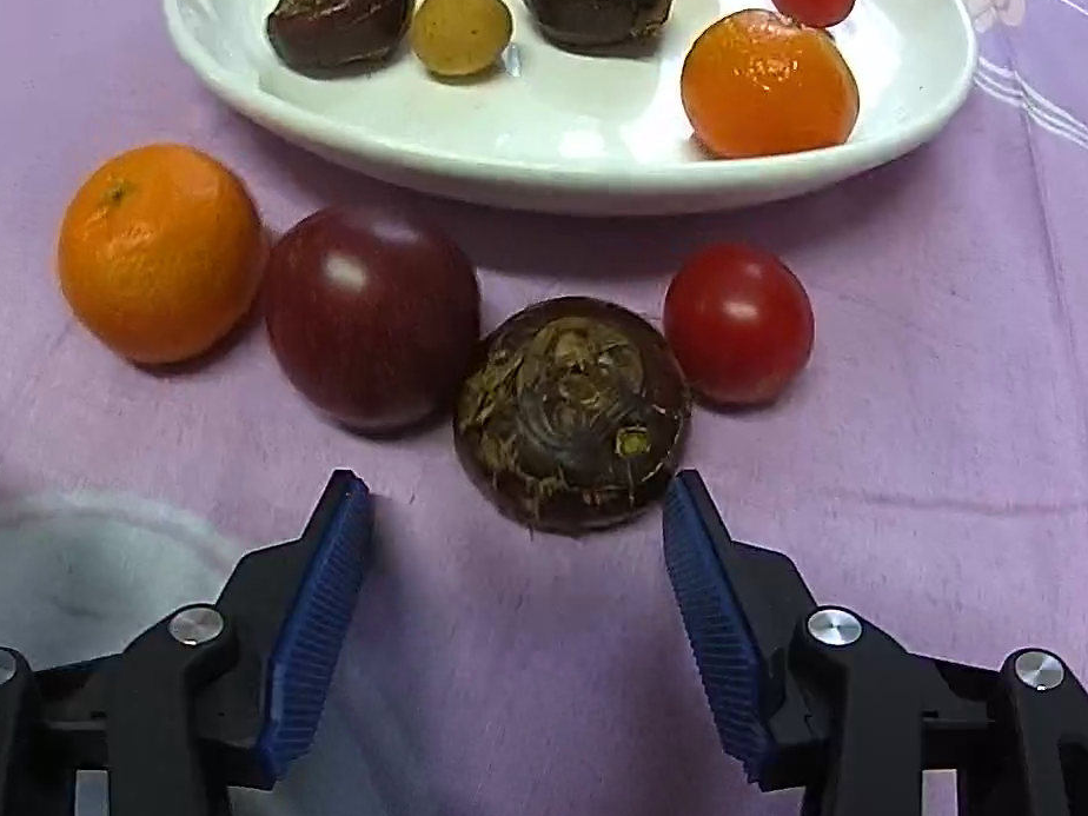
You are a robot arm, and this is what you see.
Sweeping your eyes across from the right edge, would the red tomato at 740,323 be seen before or after the midpoint?
[a] after
[b] before
b
If the dark wrinkled fruit at 576,403 and the red tomato at 740,323 traded places, would the red tomato at 740,323 end up to the left or right of the dark wrinkled fruit at 576,403?
[a] right
[b] left
b
